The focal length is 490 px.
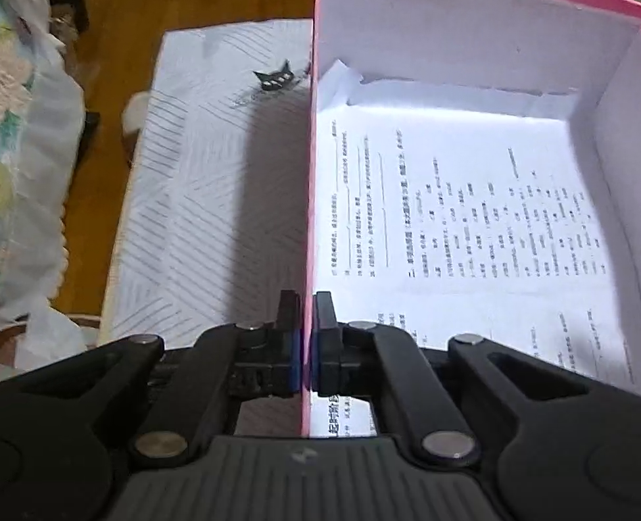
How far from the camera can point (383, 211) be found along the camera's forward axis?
0.259 m

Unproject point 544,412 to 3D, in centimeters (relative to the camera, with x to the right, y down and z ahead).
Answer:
(3.4, 2.4, 6.8)

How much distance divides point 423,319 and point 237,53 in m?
0.212

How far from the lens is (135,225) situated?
0.822 feet

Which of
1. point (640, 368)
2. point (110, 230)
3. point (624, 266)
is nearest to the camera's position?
point (640, 368)

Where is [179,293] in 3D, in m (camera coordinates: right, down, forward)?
(-0.069, 0.017, 0.235)

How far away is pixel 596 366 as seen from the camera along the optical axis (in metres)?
0.225

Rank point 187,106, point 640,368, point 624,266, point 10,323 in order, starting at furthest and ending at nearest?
point 10,323 → point 187,106 → point 624,266 → point 640,368

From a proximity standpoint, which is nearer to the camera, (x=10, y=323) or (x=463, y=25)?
(x=463, y=25)

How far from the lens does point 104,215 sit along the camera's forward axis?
1.056 meters

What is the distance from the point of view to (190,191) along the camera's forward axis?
261 mm

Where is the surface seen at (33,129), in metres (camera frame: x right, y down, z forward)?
(-0.592, -0.253, 0.867)

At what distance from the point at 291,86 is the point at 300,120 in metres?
0.030

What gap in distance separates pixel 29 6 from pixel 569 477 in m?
1.139

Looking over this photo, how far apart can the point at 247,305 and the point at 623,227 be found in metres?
0.225

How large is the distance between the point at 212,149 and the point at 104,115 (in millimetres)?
1087

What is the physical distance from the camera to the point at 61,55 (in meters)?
0.953

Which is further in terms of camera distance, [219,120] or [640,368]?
[219,120]

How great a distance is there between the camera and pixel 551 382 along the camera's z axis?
7.9 centimetres

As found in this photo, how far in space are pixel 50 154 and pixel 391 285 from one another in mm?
966

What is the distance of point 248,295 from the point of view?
23.8 centimetres

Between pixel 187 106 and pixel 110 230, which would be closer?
pixel 187 106

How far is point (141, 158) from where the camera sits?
0.886 ft
